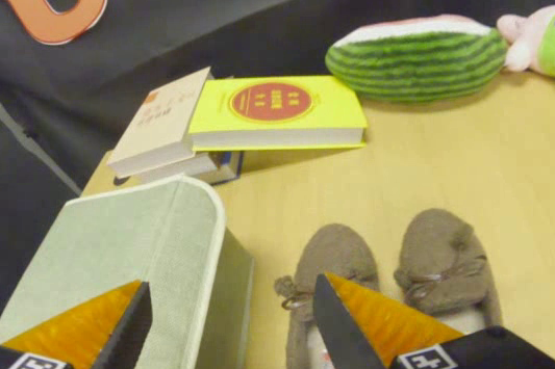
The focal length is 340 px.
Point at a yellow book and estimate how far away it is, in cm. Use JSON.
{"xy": [278, 111], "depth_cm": 53.5}
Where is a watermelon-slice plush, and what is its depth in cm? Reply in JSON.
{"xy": [414, 58], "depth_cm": 43.1}
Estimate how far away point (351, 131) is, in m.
0.501
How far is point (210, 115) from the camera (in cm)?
54.7
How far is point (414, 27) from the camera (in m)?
0.437
